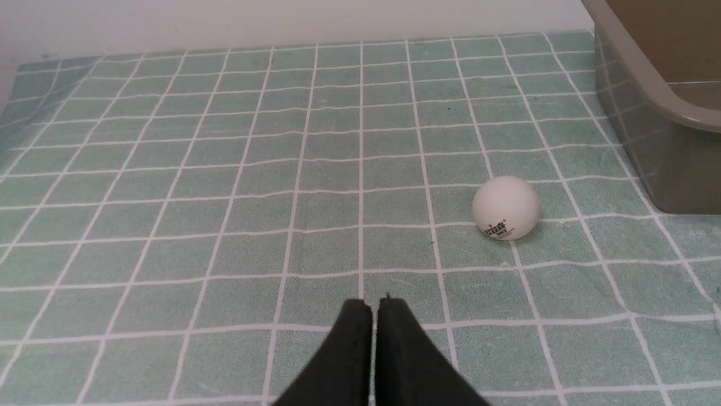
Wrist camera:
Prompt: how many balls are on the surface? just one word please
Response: one

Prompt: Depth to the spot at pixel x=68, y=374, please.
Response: 264 mm.

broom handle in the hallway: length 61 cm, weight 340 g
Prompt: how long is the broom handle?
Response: 61 cm

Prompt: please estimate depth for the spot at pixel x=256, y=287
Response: 301 mm.

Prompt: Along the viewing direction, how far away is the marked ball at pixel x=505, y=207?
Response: 301 mm.

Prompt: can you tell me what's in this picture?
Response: a white ball with a small dark marking sits on a green surface with a grid of pale lines, with part of a brownish-grey container at the right and dark gripper tips at the bottom.

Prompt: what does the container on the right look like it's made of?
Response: probably plastic

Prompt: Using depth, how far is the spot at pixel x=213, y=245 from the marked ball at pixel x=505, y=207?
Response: 184 mm.

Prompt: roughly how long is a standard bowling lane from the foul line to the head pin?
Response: it's about 60 feet, or a little over 18 metres.

